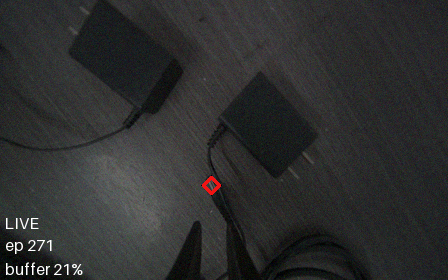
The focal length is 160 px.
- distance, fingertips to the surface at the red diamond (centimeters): 3
